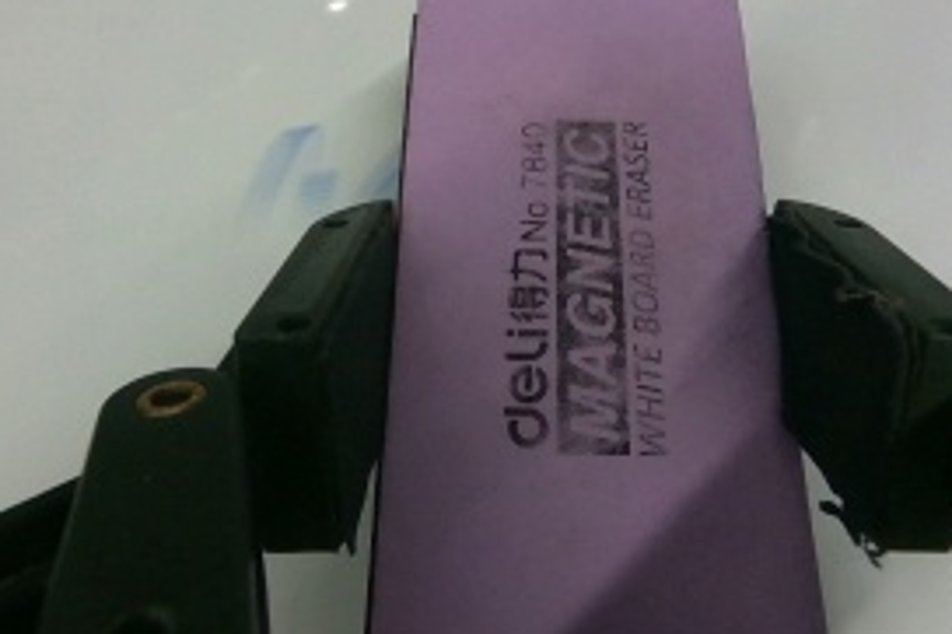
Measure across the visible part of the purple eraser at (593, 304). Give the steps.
True size ≈ 4.4 cm
Edge pixels: (397, 304), (771, 304)
Size in pixels = 771 - 397 = 374 px
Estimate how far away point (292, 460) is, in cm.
7.2
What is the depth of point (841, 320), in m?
0.08
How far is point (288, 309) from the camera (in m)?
0.07
